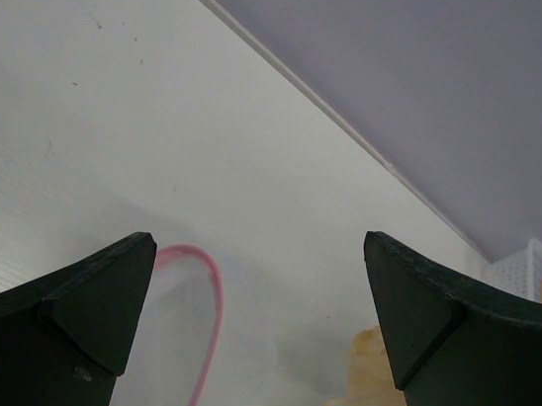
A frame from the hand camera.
- If I drew a straight line from the basket near (x=523, y=263) to the point at (x=465, y=30), how long would it be? A rough figure will do. Answer in a sentence.
- The Euclidean distance from the basket near (x=523, y=263) to the point at (x=465, y=30) measures 0.48 meters.
- need distance the point at (x=115, y=220) to the point at (x=133, y=43)
A rough figure will do. Answer in a sentence.
- The distance of the point at (x=115, y=220) from the point at (x=133, y=43) is about 0.20 meters.
- Could you estimate how far the point at (x=293, y=154) is from the camera? A rough figure will do. Answer in a sentence.
- The camera is separated from the point at (x=293, y=154) by 0.52 meters.
- please estimate depth for the point at (x=361, y=190)
A rough figure will do. Answer in a sentence.
- Along the camera's viewing axis, the point at (x=361, y=190) is 0.59 meters out.
- So how far is the point at (x=293, y=154) from the point at (x=361, y=190)? A rough figure will do. Answer in a sentence.
- The distance separating the point at (x=293, y=154) and the point at (x=361, y=190) is roughly 0.14 meters.
- which of the point at (x=286, y=137) and the basket near (x=523, y=263) does the camera see from farther away
Answer in a sentence.
- Of the point at (x=286, y=137) and the basket near (x=523, y=263), the more remote from the camera is the basket near (x=523, y=263).
- Need the closer of the point at (x=465, y=30) and the point at (x=296, y=66) to the camera. Answer in a sentence.
- Of the two, the point at (x=465, y=30) and the point at (x=296, y=66), the one nearest the camera is the point at (x=465, y=30).
- Estimate how far from the lens the point at (x=133, y=43) is. A rough figure will do. Answer in a sentence.
- The camera sees the point at (x=133, y=43) at a depth of 0.41 meters.
